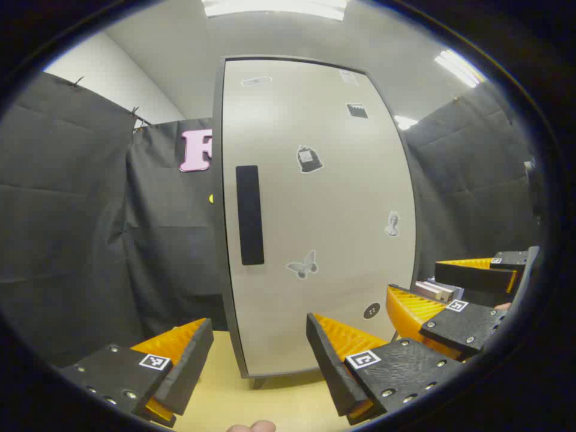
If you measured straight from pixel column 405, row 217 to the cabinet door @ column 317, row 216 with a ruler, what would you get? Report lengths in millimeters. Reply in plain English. distance from pixel column 405, row 217 to the cabinet door @ column 317, row 216 is roughly 199 mm
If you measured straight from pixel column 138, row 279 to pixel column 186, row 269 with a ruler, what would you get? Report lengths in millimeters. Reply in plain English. distance from pixel column 138, row 279 to pixel column 186, row 269 is roughly 298 mm
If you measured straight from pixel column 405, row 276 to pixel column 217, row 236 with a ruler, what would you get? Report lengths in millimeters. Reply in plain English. distance from pixel column 405, row 276 to pixel column 217, row 236 is roughly 388 mm
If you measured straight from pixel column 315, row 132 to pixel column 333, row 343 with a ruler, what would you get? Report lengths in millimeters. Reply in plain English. distance from pixel column 315, row 132 to pixel column 333, row 343 is roughly 339 mm
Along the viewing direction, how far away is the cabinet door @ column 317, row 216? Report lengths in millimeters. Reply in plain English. The z-distance from the camera to the cabinet door @ column 317, row 216 is 304 mm.
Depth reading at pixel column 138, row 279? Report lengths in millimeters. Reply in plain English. The camera sees pixel column 138, row 279 at a depth of 720 mm.
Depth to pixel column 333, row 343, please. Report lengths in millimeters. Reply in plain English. The distance from the camera to pixel column 333, row 343 is 85 mm.
